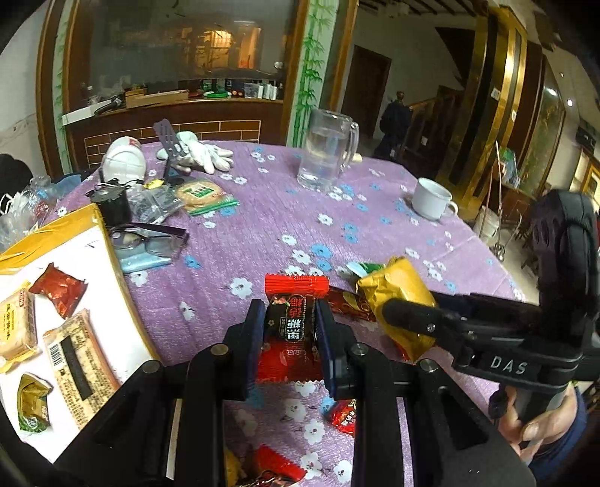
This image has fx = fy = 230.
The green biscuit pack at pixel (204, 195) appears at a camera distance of 33 cm.
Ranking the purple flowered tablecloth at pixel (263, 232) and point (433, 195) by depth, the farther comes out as point (433, 195).
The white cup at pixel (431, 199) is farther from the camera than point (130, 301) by 24 cm.
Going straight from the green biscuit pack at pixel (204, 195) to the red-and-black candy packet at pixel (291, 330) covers 28 cm.
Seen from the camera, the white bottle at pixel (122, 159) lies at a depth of 30 cm.
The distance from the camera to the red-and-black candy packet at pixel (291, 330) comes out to 11 cm.
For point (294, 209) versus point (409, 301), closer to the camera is point (409, 301).
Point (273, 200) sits 37 cm from the camera.
